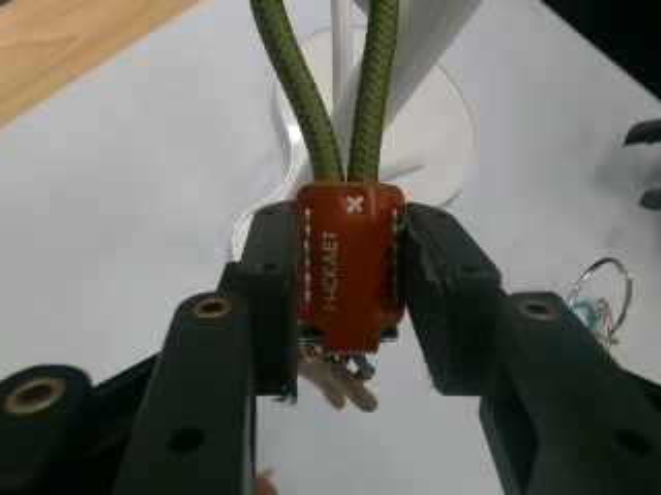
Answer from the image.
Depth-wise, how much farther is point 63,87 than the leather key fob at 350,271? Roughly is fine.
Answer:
Point 63,87 sits 0.21m further back.
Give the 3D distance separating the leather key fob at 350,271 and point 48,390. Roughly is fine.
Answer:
About 0.06m apart.
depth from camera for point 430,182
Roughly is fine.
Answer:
Looks like 0.34m.
